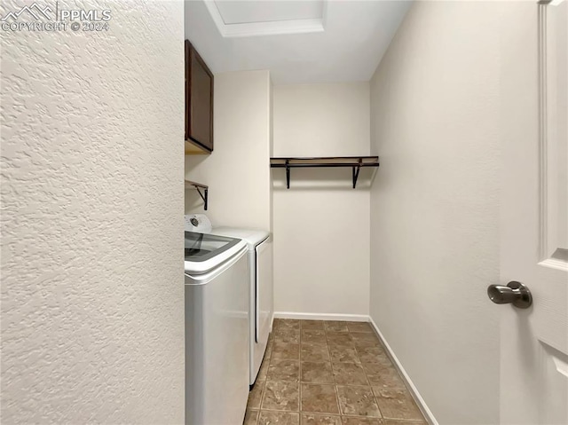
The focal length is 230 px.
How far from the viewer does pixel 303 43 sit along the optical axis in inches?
73.3

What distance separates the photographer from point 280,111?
252cm

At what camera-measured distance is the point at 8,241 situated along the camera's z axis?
0.84 ft

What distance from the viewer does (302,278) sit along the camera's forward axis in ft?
8.24

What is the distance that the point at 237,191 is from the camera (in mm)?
2232

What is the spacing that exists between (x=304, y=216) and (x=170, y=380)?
2.01 m

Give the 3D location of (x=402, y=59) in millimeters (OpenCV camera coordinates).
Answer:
(836, -1076, 1627)

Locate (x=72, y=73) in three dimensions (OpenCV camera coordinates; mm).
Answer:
(-307, -202, 334)

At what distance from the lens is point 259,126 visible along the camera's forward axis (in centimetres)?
220

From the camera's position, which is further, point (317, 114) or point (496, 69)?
point (317, 114)

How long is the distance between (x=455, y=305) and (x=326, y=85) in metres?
2.30

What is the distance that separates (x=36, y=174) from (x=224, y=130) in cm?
210

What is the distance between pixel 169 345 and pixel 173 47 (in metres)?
0.80

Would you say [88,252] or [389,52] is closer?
[88,252]

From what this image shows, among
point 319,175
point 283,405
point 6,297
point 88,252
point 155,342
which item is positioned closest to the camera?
point 6,297

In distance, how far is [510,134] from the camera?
25.0 inches

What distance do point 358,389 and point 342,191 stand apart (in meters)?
1.69

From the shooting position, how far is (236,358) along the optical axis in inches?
43.4

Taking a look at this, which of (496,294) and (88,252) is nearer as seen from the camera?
(88,252)

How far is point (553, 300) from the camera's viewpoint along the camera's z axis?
521 millimetres

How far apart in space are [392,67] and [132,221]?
2116 mm

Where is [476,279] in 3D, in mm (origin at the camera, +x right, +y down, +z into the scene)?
(789, 277, 948)

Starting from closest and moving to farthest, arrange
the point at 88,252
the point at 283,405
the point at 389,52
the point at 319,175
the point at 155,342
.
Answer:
the point at 88,252 < the point at 155,342 < the point at 283,405 < the point at 389,52 < the point at 319,175
